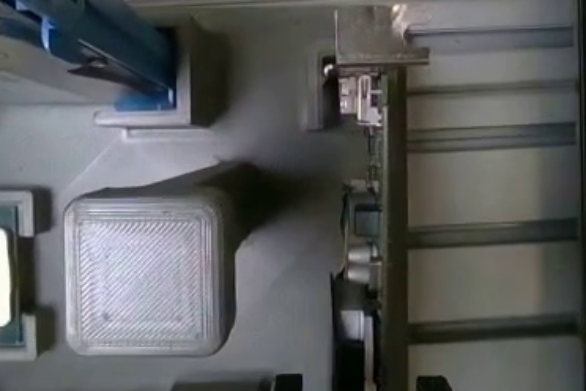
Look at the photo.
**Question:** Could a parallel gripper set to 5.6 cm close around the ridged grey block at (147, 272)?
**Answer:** yep

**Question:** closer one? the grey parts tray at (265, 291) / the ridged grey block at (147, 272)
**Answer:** ridged grey block

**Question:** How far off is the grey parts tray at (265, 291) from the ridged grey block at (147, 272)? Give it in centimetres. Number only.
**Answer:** 14.5

